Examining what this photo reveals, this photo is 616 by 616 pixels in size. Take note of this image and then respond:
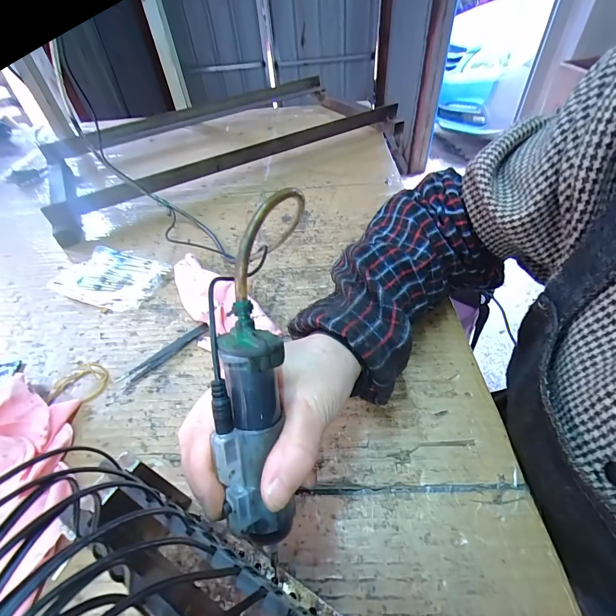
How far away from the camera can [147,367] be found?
1.039 feet

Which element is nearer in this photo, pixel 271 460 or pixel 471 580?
pixel 271 460

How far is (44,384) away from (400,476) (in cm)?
33.4

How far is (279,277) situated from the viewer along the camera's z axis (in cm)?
39.9

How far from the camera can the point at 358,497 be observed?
232 millimetres

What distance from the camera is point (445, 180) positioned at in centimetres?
30.5

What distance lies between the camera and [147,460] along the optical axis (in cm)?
26.2

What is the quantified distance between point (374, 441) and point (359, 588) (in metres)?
0.090

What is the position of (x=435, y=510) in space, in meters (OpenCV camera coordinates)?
(0.087, 0.138, 0.223)

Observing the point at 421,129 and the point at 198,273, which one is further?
the point at 421,129

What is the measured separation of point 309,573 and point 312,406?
117 millimetres

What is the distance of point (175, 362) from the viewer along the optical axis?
12.72 inches

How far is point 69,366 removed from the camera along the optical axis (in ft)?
1.080

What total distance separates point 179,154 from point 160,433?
2.229 feet

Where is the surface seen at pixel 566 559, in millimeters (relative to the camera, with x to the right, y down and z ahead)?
(155, 151, 196)

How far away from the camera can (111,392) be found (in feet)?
1.004

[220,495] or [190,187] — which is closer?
[220,495]

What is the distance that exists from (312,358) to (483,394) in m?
0.173

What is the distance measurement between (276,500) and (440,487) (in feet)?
0.482

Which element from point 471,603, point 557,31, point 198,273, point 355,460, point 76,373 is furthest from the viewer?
point 557,31

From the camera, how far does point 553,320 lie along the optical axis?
21.4 cm

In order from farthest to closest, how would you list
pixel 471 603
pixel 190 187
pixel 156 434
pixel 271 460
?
pixel 190 187 > pixel 156 434 > pixel 471 603 > pixel 271 460

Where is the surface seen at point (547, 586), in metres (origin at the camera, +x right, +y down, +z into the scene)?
(0.141, 0.164, 0.193)
